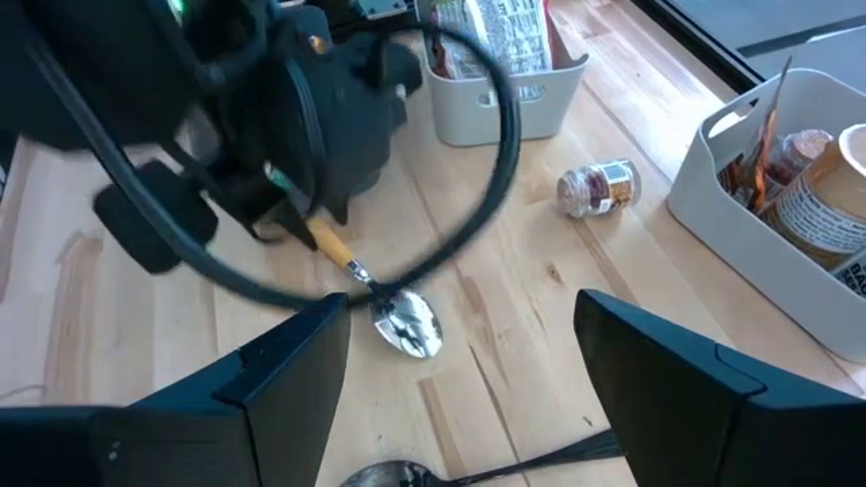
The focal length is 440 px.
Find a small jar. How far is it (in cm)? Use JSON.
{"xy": [597, 188], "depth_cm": 34.7}
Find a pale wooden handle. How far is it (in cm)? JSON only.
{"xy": [329, 242], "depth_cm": 35.9}
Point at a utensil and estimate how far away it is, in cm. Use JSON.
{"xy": [403, 317], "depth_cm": 31.7}
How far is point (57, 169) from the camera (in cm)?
43.2
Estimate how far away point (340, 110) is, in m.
0.185
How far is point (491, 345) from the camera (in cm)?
31.6
